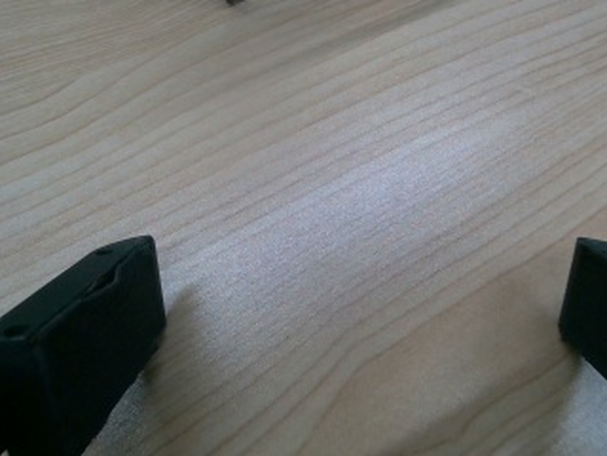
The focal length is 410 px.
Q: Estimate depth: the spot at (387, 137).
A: about 4.7 in
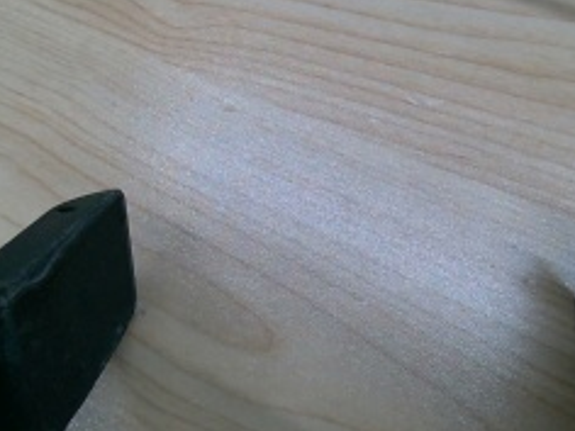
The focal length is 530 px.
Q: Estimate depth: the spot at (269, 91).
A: about 4.8 in
